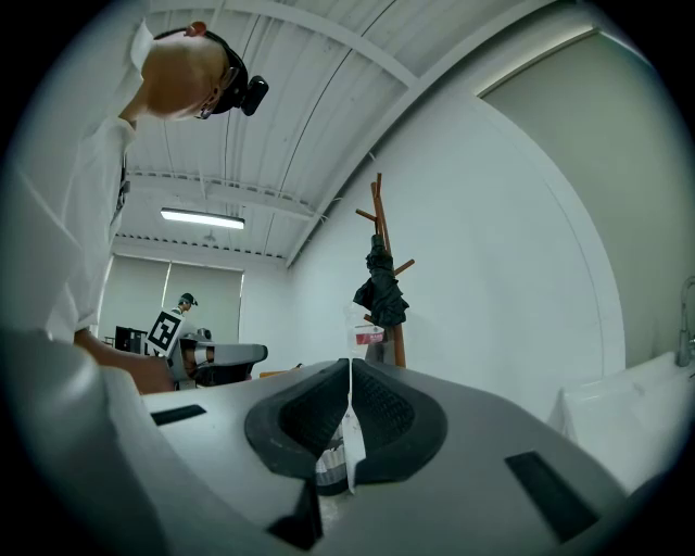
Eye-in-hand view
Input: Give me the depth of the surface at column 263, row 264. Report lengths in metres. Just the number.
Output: 3.61
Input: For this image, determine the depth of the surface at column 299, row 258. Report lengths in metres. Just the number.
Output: 3.39
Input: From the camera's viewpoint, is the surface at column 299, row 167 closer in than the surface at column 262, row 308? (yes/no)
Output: Yes
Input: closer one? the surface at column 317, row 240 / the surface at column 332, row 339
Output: surface at column 332, row 339
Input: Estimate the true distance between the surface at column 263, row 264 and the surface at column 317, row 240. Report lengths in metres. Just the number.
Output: 1.90
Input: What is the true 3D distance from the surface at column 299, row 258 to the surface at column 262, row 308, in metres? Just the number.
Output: 1.39
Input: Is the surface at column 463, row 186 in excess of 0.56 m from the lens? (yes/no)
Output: Yes
